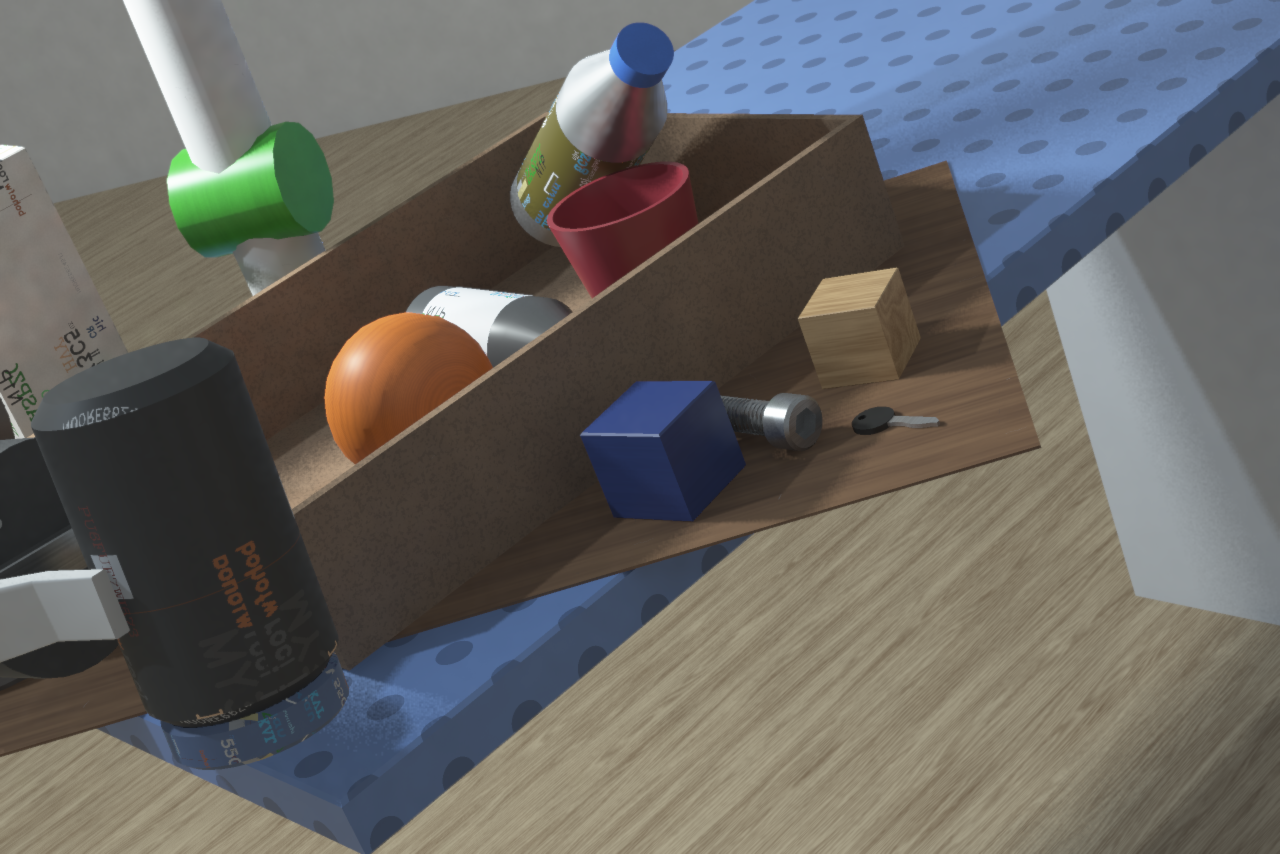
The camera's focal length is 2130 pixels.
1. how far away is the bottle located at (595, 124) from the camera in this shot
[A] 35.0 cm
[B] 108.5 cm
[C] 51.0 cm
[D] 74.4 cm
B
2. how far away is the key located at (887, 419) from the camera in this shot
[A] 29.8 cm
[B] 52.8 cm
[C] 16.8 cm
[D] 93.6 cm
D
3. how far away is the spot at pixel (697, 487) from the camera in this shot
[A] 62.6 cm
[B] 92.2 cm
B
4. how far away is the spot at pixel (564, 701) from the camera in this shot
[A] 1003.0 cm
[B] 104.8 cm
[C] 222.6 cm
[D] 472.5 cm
C
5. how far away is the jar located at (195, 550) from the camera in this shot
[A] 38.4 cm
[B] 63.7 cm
B
